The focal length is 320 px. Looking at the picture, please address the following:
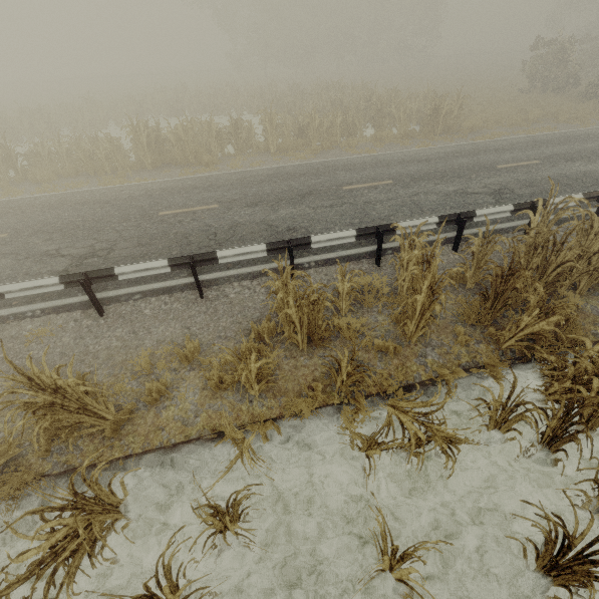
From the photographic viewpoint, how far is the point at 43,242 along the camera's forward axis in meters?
8.74

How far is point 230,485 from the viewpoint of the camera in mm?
4694

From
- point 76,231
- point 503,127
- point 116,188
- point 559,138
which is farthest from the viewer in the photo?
point 503,127

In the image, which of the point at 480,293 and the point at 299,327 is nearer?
the point at 299,327

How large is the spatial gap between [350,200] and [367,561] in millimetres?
8585

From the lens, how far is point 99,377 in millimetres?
5467

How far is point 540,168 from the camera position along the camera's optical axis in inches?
435

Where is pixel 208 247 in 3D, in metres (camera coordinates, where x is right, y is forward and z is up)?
(-2.31, 8.15, 1.33)

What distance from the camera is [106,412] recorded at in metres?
4.57

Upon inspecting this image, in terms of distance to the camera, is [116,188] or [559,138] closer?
[116,188]

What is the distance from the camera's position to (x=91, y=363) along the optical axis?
5.72m

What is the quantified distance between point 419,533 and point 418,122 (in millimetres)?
21163

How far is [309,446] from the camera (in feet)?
16.1

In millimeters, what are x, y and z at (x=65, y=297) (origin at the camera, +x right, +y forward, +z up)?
(-4990, 6965, 53)

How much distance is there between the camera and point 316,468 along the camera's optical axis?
4.81 m

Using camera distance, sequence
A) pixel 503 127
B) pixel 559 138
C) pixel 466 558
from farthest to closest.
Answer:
pixel 503 127 > pixel 559 138 > pixel 466 558

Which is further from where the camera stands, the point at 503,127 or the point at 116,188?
the point at 503,127

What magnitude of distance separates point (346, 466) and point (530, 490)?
8.40 ft

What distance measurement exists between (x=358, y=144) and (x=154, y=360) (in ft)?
46.3

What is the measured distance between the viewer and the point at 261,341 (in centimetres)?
588
